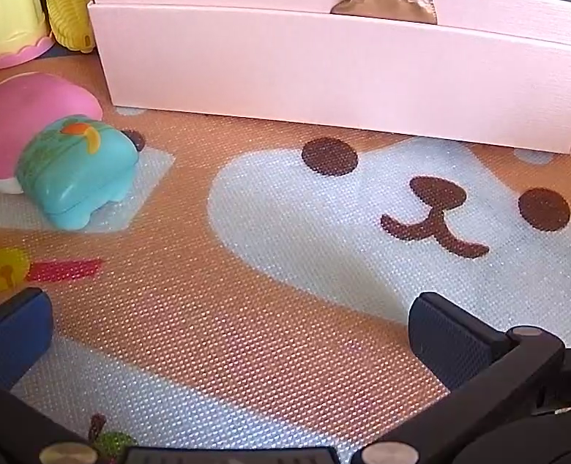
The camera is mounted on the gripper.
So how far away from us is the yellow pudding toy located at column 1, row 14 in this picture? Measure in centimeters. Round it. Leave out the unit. 22
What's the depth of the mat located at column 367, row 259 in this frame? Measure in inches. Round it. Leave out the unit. 7
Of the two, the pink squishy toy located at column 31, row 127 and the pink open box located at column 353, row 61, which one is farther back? pink open box
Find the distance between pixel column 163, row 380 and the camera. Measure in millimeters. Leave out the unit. 138
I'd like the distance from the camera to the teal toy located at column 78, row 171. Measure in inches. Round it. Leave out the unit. 6
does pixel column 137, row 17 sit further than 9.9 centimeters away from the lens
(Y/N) Y.
